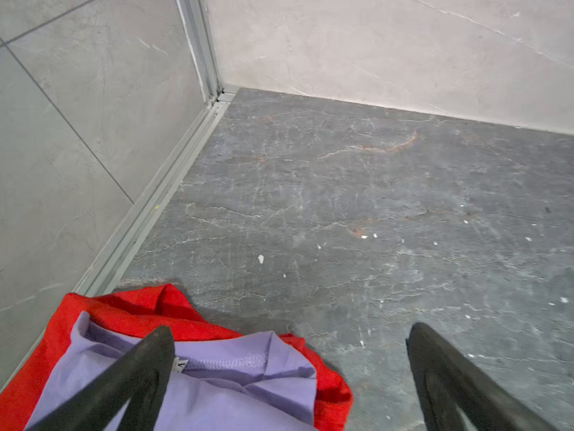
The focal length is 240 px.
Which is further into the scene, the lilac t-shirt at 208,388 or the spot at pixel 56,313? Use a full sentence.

Comparing the spot at pixel 56,313 and the lilac t-shirt at 208,388, the more distant object is the spot at pixel 56,313.

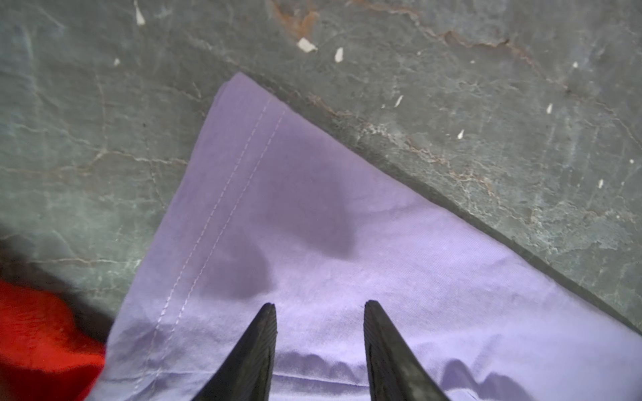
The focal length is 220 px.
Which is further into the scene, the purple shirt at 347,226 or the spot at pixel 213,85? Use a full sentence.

Comparing the spot at pixel 213,85 and the purple shirt at 347,226, the more distant object is the purple shirt at 347,226.

